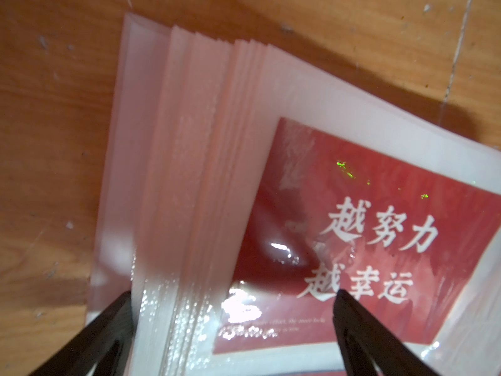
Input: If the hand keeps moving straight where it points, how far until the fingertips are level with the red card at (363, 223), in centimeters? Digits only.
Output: 2.1
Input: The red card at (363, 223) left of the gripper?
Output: No
